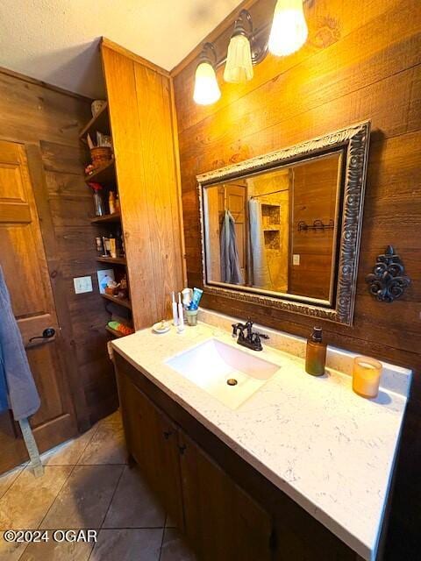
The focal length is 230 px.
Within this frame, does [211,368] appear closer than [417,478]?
No

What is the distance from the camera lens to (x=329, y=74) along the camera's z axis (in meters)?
0.77

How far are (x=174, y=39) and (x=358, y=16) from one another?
79 centimetres

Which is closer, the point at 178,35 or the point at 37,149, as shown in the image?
the point at 178,35

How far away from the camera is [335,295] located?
850 mm

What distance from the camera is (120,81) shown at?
1157mm

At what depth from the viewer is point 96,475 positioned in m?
1.42

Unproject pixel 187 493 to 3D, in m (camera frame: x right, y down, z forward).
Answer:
(-0.09, 0.84, 0.91)

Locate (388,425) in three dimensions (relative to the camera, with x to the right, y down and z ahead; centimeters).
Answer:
(49, 40, 64)

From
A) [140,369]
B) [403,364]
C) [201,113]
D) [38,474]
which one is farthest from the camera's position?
[38,474]

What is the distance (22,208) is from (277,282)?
4.85ft

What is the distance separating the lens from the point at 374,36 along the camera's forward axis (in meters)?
0.68

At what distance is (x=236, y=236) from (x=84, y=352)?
1.37 meters

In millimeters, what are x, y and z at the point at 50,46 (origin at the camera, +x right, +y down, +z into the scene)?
(-746, -1089, 1081)

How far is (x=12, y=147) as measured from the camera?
4.23ft

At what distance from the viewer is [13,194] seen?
1.31m

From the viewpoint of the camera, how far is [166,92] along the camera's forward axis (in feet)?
4.35

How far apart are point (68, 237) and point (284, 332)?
1464 millimetres

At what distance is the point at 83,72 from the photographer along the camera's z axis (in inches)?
50.5

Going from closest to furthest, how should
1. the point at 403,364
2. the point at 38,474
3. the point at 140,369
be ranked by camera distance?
1. the point at 403,364
2. the point at 140,369
3. the point at 38,474

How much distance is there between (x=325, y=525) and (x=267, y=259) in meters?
0.84

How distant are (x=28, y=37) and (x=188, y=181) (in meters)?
0.90

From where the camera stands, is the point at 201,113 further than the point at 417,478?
Yes
